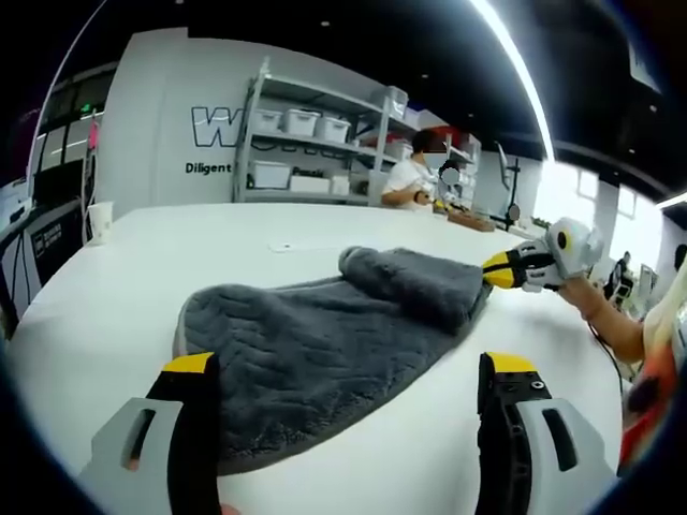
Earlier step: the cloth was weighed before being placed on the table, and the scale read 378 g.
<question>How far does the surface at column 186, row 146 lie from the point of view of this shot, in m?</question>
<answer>1.71m.</answer>
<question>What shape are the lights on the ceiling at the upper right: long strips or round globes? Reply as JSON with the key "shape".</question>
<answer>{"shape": "long strips"}</answer>
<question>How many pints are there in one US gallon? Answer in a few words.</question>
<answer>Eight pints</answer>
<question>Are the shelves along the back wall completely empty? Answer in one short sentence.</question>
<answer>No, the shelves have bins and boxes on them.</answer>
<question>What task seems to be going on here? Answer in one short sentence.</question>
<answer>Someone seems to be using grippers to fold or spread out a piece of cloth on a table.</answer>
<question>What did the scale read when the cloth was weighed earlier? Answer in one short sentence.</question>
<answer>The scale read 378 g.</answer>
